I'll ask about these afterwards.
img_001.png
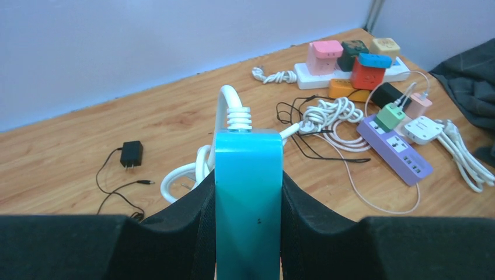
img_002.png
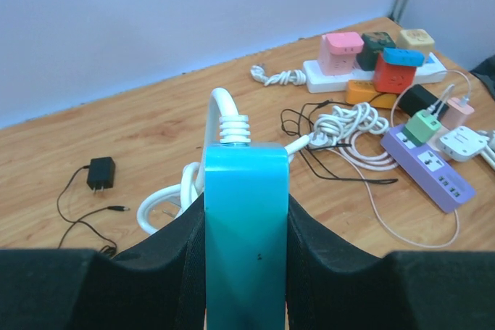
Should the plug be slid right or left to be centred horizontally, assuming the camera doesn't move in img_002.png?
right
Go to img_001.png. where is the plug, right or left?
left
